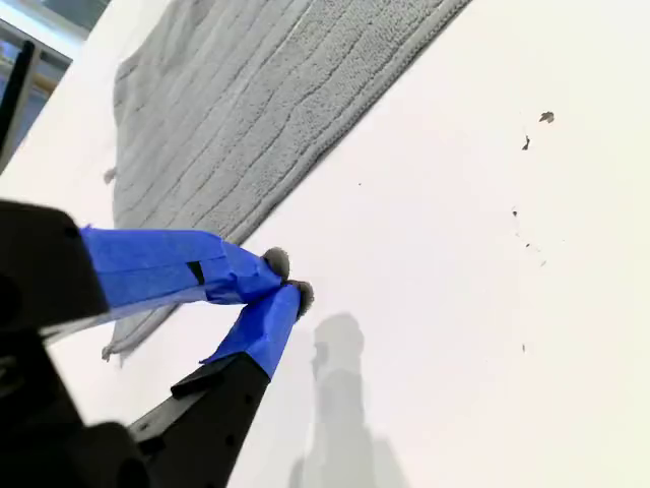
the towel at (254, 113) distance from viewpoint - 23.1 cm
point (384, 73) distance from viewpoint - 17.7 cm
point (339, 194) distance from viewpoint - 17.4 cm
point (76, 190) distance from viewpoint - 38.6 cm
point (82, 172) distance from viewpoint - 38.9 cm
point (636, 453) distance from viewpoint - 9.1 cm
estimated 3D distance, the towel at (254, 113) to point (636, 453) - 20.2 cm
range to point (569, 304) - 10.8 cm
